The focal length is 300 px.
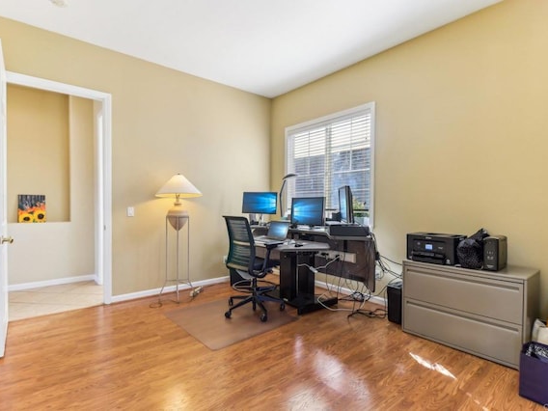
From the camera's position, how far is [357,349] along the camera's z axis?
2.48 meters

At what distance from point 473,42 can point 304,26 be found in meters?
1.61

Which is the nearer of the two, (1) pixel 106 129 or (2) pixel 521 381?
(2) pixel 521 381

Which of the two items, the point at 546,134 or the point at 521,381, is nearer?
the point at 521,381

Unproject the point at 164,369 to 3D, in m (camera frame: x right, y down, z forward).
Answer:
(-0.80, 1.19, 2.13)

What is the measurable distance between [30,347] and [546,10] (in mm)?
5085

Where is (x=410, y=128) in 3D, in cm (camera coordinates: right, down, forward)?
(151, -85, 332)

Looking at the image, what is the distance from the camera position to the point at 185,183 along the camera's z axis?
3631mm

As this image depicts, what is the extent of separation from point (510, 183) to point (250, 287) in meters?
3.16

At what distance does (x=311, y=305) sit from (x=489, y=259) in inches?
68.5

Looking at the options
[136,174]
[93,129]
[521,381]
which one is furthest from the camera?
[93,129]

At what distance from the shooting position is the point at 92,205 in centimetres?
463

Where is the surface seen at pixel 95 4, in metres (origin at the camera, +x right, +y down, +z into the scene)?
(-1.62, -1.83, 2.64)

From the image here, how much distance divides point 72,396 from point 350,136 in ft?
12.3

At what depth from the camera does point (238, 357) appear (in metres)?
2.31

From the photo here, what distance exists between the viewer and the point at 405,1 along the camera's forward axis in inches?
104

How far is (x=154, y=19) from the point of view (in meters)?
2.87

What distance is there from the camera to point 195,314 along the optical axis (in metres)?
3.19

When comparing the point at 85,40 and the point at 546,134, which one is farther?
the point at 85,40

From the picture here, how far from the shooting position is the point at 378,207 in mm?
3609

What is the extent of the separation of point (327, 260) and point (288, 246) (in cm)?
97

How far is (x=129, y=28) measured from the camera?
3.02 metres

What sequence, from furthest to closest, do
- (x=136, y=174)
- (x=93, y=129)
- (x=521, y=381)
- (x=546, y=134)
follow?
(x=93, y=129), (x=136, y=174), (x=546, y=134), (x=521, y=381)
